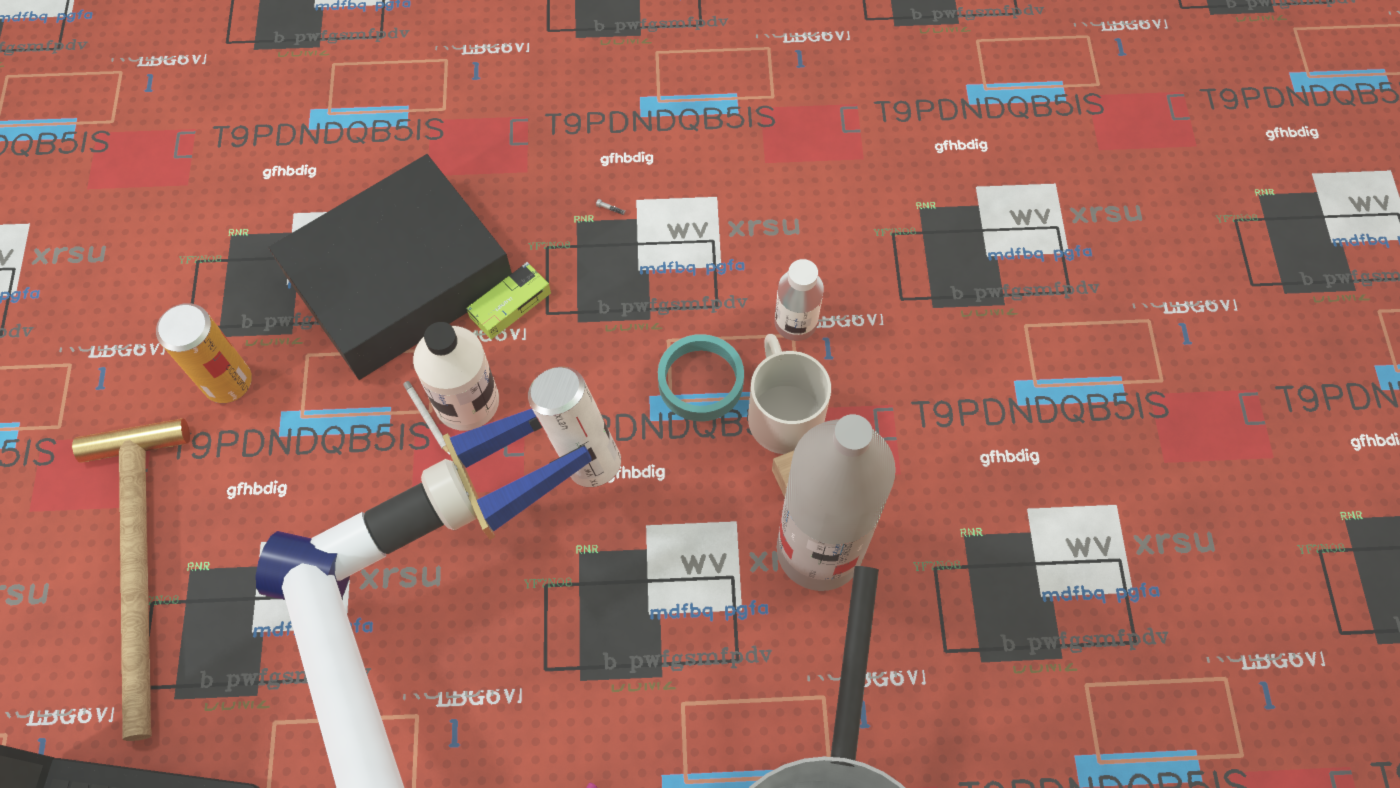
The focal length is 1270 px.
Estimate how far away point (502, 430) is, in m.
1.192
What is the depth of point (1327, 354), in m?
1.377
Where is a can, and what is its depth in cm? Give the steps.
Position in the image: (204, 352)
Edges: (184, 370), (224, 336)
Size in the image = √((224 − 184)² + (370 − 336)²) = 52 px
True size ≈ 5.2 cm
Depth = focal length × true size ÷ size in the image = 1270 × 5.2 ÷ 52 = 127.0 cm
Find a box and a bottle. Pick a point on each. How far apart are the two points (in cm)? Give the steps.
Box: pixel (391, 264), depth ≈ 134.8 cm
Bottle: pixel (456, 376), depth ≈ 123.8 cm
Offset in the image plane ≈ 15.1 cm
Depth offset = 134.8 − 123.8 = 11.0 cm
Total distance = √(offset in the image plane² + depth offset²) = √(15.1² + 11.0²) = 18.7 cm
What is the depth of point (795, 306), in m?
1.314
